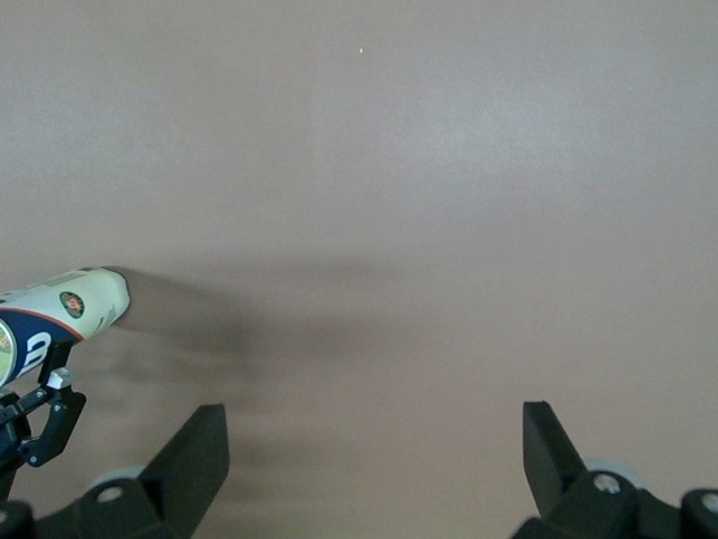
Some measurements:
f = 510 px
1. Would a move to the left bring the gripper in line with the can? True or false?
true
